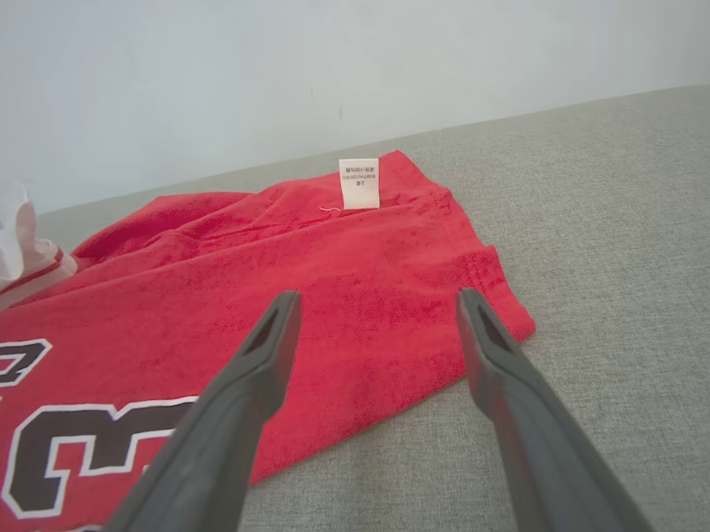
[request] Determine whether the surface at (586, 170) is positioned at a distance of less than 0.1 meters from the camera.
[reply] no
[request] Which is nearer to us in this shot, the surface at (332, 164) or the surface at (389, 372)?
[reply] the surface at (389, 372)
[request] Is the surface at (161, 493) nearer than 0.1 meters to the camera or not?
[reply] yes
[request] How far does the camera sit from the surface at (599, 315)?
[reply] roughly 0.168 meters
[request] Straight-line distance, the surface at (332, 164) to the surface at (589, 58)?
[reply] roughly 0.383 meters
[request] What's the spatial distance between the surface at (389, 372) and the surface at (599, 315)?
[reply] roughly 0.102 meters
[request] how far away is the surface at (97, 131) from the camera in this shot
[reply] roughly 0.635 meters
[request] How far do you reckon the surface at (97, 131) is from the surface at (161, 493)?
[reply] roughly 0.726 meters
